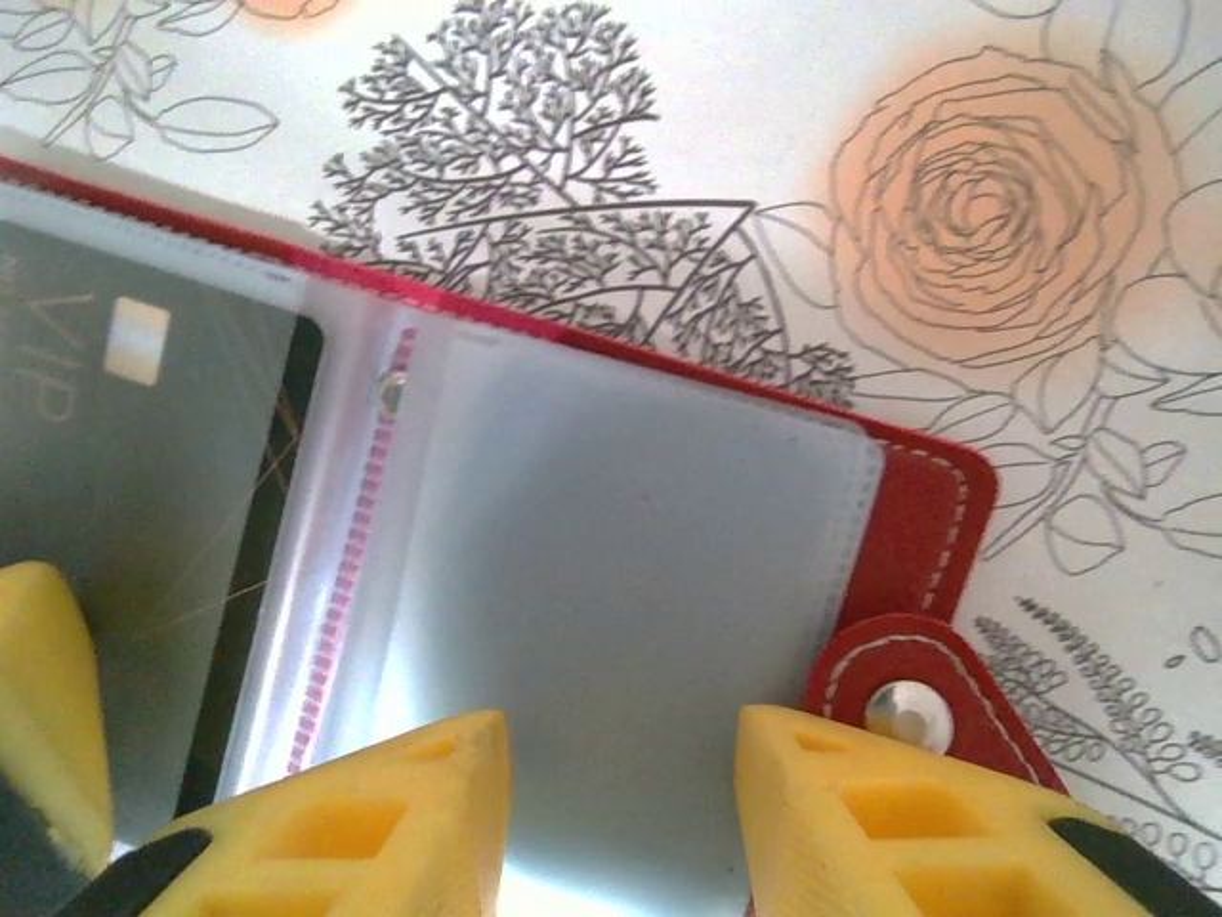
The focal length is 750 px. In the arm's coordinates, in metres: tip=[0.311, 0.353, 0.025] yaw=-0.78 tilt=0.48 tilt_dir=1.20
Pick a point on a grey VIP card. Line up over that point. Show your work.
Grey VIP card: at (155, 386)
Going straight down, the gripper lands at: (635, 724)
Gap right in the image ≈ -0.067 m
Gap up in the image ≈ 0.046 m
Image right, in the arm's axes = (cos(yaw), sin(yaw)) = (cos(-0.78), sin(-0.78)) = (0.711, -0.703)
Image up, in the arm's axes = (-sin(yaw), cos(yaw)) = (0.703, 0.711)
Move = gap right × image right + gap up × image up = -0.067 × (0.711, -0.703) + 0.046 × (0.703, 0.711) = (-0.015, 0.080) m
Goal = tip + move = (0.311, 0.353) + (-0.015, 0.080) = (0.296, 0.433) m
Length of the move = √((-0.015)² + 0.080²) = 0.081 m
Lined up to begin with (within 0.02 m)? 0.081 ≥ 0.02, so no
